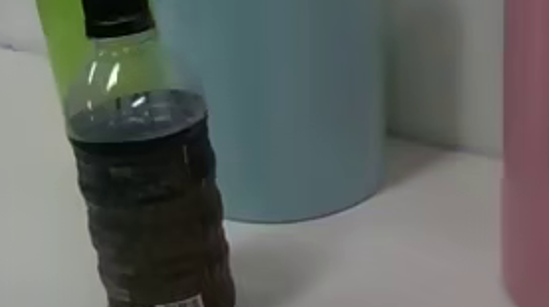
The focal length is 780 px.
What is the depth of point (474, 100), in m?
0.58
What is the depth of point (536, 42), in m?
0.33
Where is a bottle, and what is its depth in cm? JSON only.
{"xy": [139, 141], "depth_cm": 35.1}
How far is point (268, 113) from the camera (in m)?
0.48
